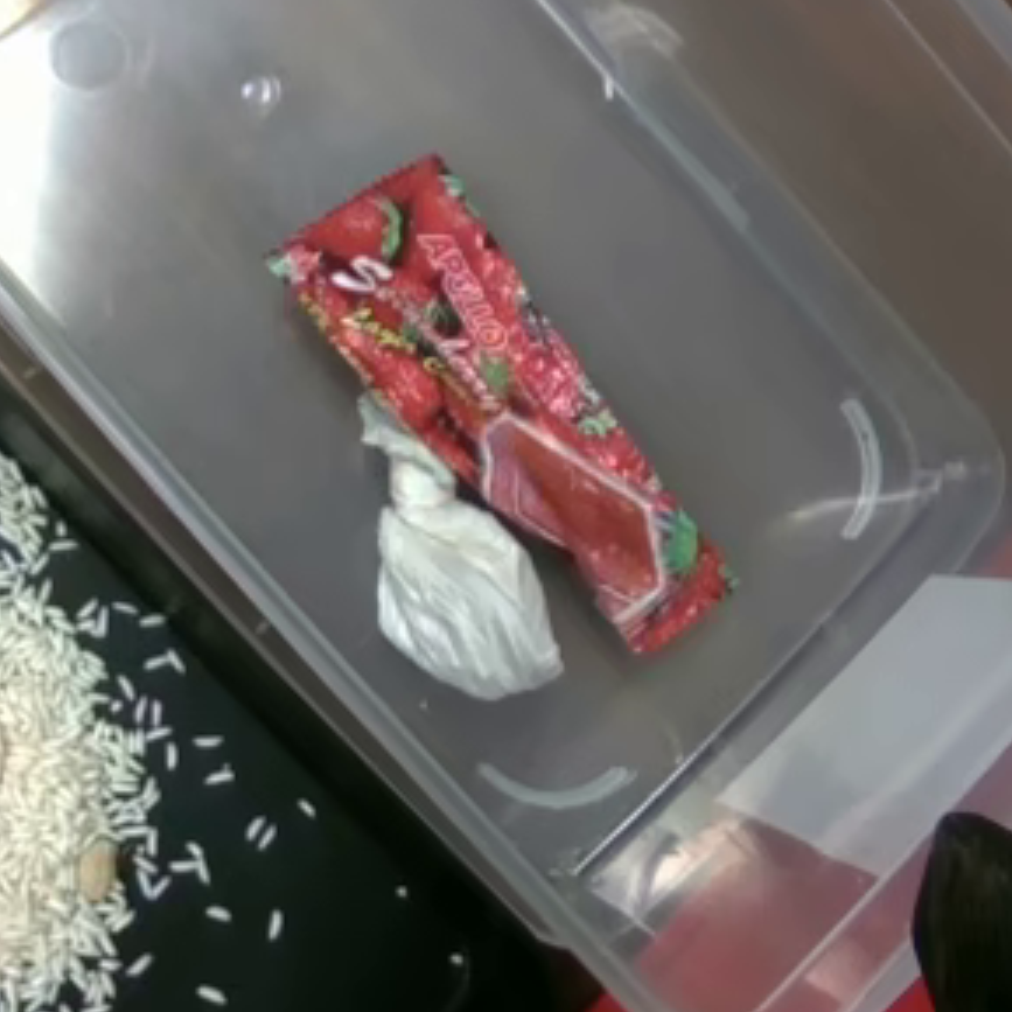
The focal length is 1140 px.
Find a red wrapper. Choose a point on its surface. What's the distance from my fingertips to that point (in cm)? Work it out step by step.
Where the fingertips would meet: pixel (367, 874), depth ≈ 9.5 cm
Red wrapper: pixel (400, 274), depth ≈ 28.0 cm
Ahead = object depth - fingertip depth = 28.0 - 9.5 = 18.5 cm
Right of the fingertips ≈ 0.6 cm
Down from the fingertips ≈ -8.2 cm
Total distance = sqrt(ahead^2 + right^2 + down^2) = sqrt(18.5^2 + 0.6^2 + (-8.2)^2) = 20.2 cm
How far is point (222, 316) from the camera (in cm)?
29.0
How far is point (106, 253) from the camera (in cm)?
28.7
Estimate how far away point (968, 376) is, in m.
0.307
